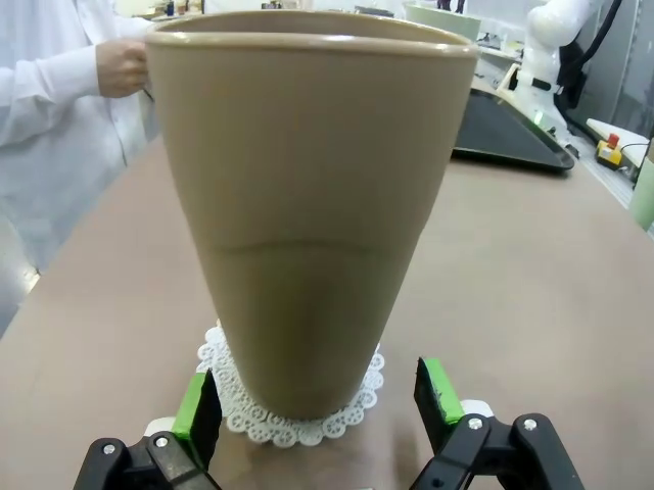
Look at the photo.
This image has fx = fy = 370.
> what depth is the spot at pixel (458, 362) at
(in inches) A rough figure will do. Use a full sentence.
From where the picture was taken, the spot at pixel (458, 362) is about 8 inches away.
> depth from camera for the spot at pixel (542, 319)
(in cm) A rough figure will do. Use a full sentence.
Relative to the camera, the spot at pixel (542, 319) sits at a depth of 22 centimeters.
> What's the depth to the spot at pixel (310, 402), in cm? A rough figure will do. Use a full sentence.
The range from the camera to the spot at pixel (310, 402) is 15 centimeters.
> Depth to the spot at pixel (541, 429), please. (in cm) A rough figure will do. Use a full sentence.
The spot at pixel (541, 429) appears at a camera distance of 9 centimeters.
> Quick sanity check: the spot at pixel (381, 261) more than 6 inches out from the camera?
No
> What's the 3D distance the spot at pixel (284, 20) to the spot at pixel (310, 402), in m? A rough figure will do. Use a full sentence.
The 3D distance between the spot at pixel (284, 20) and the spot at pixel (310, 402) comes to 0.15 meters.
